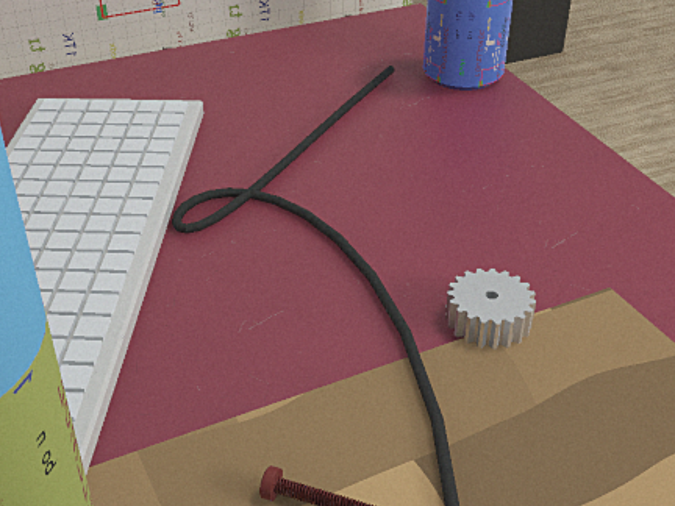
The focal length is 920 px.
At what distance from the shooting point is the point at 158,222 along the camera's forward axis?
0.572 metres

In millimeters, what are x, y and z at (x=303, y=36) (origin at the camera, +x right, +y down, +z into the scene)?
(-30, -194, 828)

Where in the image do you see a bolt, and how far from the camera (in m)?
(314, 495), 0.411 m

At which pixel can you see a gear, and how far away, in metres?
(489,308), 0.501 metres

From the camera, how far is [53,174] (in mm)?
610

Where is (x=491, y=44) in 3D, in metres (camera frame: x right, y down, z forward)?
(0.118, -0.161, 0.718)

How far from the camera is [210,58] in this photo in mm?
793

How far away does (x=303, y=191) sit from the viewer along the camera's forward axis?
0.627 metres

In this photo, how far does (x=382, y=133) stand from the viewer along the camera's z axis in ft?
2.262

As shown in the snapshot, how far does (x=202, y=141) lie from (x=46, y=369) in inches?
16.42

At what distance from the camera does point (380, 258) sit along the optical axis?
56.8cm

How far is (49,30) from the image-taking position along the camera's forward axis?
0.798m

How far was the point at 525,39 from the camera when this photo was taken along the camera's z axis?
8.238 ft

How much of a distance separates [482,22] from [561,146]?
0.374ft
